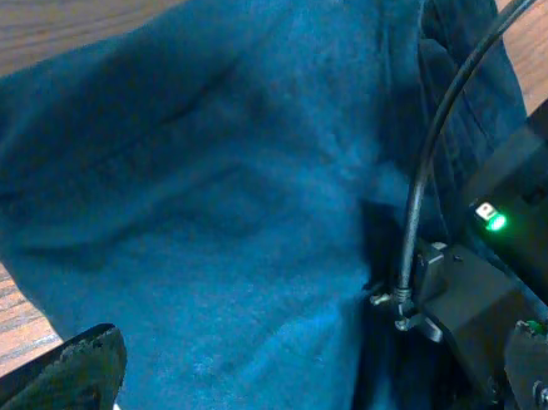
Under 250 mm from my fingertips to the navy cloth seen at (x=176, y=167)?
Yes

